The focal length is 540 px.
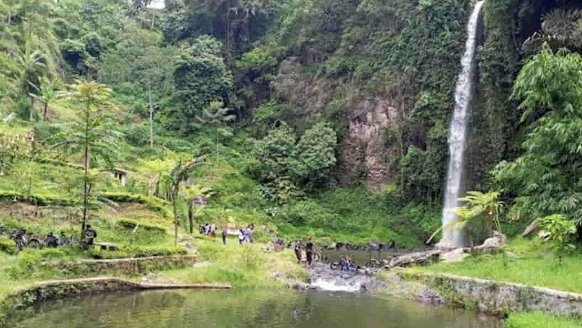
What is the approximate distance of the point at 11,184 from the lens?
26.0 m

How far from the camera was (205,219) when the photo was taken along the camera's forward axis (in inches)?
1324

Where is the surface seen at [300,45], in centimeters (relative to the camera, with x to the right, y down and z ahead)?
(88, -1078, 4937)

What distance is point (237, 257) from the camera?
20.2 metres

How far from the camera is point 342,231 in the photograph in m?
38.3

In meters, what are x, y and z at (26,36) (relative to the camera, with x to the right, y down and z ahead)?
(-23.01, -11.06, 46.72)

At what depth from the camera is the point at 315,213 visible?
3886cm

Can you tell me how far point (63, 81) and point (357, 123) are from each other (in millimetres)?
28080

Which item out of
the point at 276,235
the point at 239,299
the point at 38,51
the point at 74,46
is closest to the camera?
the point at 239,299

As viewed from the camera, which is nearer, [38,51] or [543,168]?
[543,168]

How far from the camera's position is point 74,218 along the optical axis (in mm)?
22092

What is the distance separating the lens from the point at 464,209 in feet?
68.8

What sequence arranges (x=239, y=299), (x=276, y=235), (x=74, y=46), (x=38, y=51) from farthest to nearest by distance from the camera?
(x=74, y=46) → (x=38, y=51) → (x=276, y=235) → (x=239, y=299)

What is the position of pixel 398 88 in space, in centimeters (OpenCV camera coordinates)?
(826, -583, 4184)

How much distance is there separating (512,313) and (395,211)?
25388mm

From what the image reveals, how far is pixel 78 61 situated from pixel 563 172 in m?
49.4

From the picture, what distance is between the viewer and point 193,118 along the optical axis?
4901cm

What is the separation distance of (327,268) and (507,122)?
17758mm

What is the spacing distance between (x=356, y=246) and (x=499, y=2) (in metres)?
17.4

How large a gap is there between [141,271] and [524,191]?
1293cm

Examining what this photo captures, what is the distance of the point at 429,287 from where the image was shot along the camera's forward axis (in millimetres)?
17760

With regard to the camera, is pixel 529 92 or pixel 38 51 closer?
pixel 529 92
